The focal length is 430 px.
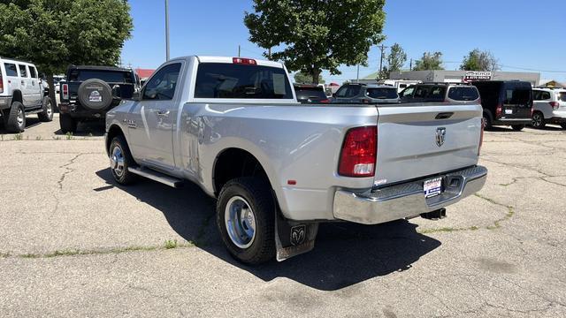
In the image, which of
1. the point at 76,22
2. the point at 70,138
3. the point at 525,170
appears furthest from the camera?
the point at 76,22

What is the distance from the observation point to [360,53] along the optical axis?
2178 centimetres

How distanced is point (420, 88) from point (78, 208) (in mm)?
13637

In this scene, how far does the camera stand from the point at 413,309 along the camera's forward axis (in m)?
3.23

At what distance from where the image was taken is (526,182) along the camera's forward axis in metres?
7.84

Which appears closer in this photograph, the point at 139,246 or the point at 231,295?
the point at 231,295

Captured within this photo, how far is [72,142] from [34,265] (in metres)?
7.81

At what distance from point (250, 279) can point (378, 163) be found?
1.49 meters

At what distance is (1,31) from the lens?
58.0 feet

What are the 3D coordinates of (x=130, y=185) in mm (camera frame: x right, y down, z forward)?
(-2310, 408, 6508)

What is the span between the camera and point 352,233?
15.8 feet

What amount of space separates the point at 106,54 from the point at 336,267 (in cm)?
1894

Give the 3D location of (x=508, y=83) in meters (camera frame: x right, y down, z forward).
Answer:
(8.72, -2.92, 16.59)

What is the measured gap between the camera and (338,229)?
4953 mm

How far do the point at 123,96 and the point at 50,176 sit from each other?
2132 mm

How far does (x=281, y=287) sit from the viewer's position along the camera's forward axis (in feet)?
11.6

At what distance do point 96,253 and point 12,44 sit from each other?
665 inches

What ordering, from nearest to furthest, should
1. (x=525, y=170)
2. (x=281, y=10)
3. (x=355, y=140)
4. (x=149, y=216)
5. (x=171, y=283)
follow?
(x=355, y=140) → (x=171, y=283) → (x=149, y=216) → (x=525, y=170) → (x=281, y=10)

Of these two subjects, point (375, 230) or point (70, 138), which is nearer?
point (375, 230)

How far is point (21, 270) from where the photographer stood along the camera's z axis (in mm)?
3697

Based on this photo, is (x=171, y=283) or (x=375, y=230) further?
(x=375, y=230)

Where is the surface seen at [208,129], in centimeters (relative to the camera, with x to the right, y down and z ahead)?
(-72, -29, 417)

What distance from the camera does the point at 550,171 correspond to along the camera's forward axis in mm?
8922
